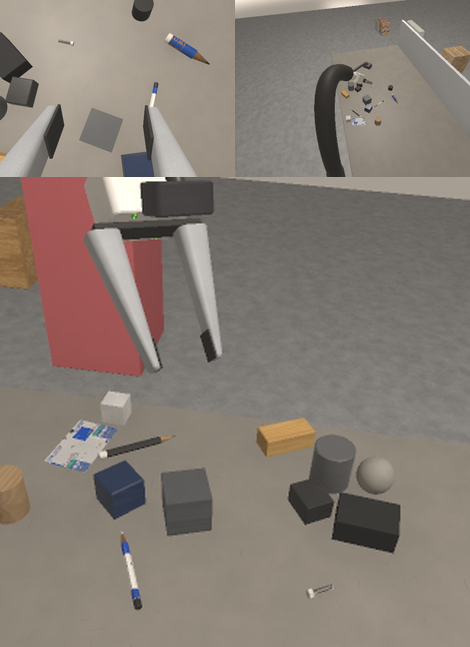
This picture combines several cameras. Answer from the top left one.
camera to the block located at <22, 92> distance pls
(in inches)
Around 11.3 inches.
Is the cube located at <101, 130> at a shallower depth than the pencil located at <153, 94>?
Yes.
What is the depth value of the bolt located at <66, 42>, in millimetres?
Around 332 millimetres.
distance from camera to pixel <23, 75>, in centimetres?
Around 32.0 centimetres.
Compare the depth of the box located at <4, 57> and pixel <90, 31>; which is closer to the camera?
The box located at <4, 57>.
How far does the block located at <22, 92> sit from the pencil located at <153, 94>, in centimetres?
Around 20.4 centimetres.
